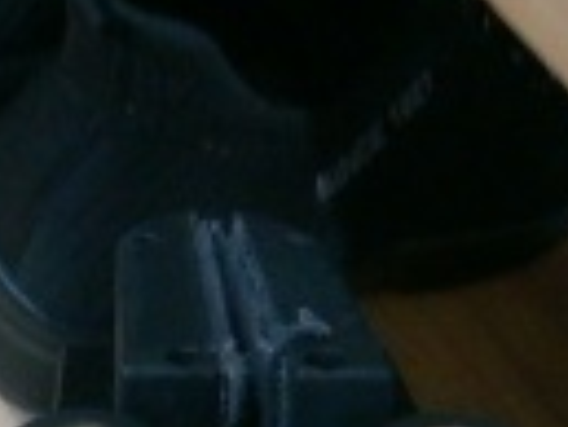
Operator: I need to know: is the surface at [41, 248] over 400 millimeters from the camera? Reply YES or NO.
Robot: NO
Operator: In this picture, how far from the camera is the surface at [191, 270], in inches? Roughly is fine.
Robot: Maybe 4 inches.
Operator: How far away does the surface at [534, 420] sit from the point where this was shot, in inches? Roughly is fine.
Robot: Close to 12 inches.
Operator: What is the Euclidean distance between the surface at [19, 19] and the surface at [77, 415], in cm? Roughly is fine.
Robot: About 18 centimeters.
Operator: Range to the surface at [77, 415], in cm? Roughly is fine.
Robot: Looks like 8 centimeters.
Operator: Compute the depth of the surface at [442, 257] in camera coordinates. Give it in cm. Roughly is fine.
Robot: It's about 28 centimeters away.
